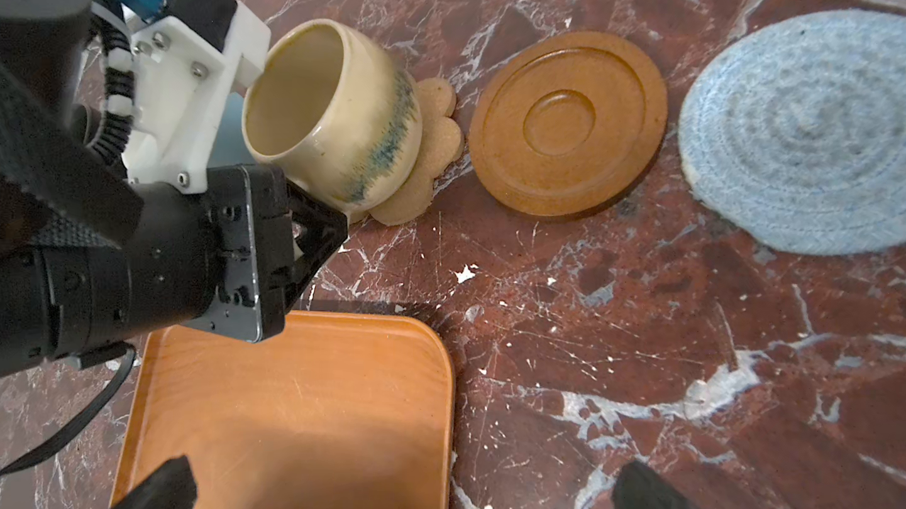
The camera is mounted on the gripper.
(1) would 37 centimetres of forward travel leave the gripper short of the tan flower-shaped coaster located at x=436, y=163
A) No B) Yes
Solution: A) No
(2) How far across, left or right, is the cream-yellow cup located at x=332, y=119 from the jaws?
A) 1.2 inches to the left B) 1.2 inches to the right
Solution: A) 1.2 inches to the left
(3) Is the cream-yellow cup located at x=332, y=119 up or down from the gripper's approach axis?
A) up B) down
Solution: A) up
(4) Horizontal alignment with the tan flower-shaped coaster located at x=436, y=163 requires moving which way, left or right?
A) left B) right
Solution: B) right
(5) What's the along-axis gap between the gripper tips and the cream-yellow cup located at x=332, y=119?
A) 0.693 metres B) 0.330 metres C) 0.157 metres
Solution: C) 0.157 metres
